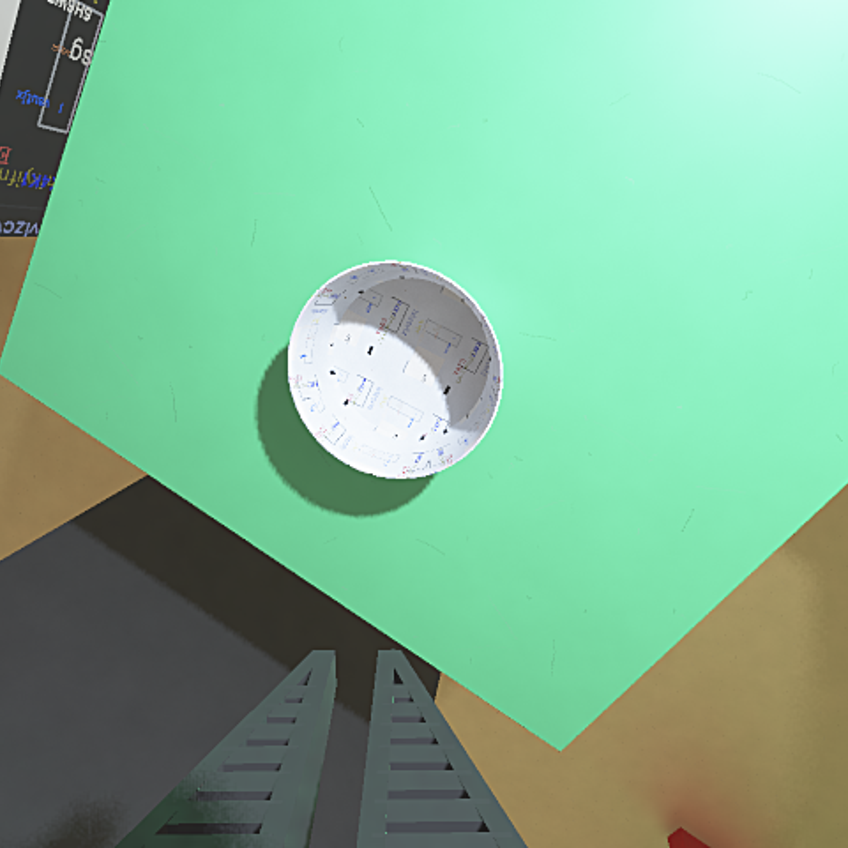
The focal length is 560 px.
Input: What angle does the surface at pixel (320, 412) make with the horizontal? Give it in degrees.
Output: 79
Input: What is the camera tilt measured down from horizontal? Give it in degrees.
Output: 70
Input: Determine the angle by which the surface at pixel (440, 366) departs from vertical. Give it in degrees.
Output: 90
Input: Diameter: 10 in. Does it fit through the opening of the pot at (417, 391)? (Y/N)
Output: N.
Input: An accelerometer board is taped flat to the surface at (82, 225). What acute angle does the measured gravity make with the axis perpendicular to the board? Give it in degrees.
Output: 0
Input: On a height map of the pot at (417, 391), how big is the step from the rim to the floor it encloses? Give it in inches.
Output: 2
